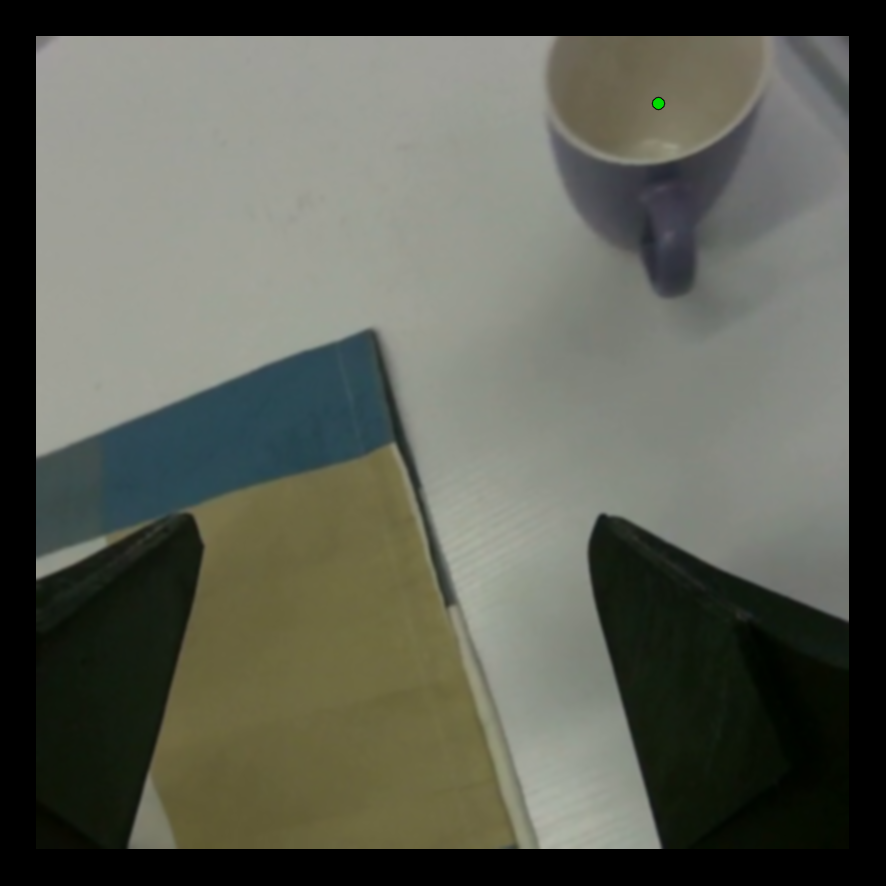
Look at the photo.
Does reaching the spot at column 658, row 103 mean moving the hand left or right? right
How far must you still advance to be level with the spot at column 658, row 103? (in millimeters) roughly 231 millimeters
